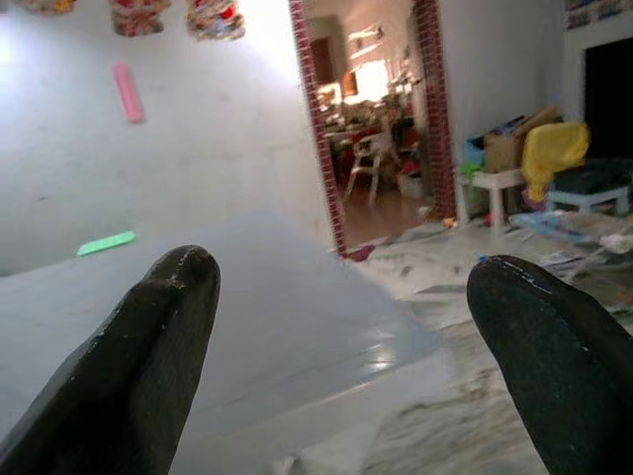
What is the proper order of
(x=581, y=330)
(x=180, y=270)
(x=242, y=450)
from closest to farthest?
(x=581, y=330) → (x=180, y=270) → (x=242, y=450)

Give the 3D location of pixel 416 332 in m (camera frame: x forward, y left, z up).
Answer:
(0.354, -0.086, -0.082)

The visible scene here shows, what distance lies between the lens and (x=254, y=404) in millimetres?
312

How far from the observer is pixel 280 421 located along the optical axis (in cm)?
30.6

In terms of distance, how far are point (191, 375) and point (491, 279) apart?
0.069m

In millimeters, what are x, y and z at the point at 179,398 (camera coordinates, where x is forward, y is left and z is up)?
(74, 26, -29)

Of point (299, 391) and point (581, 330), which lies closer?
point (581, 330)

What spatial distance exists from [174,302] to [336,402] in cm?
27.3

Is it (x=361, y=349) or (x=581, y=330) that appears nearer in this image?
(x=581, y=330)

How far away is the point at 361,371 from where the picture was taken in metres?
0.323

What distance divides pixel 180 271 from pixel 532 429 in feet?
0.262

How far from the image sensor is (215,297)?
0.321 ft

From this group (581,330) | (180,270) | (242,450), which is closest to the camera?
(581,330)

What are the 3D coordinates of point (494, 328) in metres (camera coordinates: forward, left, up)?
(0.092, -0.040, -0.020)

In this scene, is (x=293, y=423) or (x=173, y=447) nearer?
(x=173, y=447)

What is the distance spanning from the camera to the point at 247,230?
85.6 centimetres

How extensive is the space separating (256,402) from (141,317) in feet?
0.890

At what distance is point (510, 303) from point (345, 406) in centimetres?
26.5

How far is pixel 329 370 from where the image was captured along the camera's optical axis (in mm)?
330

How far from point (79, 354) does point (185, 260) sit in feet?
0.114

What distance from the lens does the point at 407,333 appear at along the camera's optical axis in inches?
14.01

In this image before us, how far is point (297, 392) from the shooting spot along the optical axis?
314mm

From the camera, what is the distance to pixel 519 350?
3.24 inches
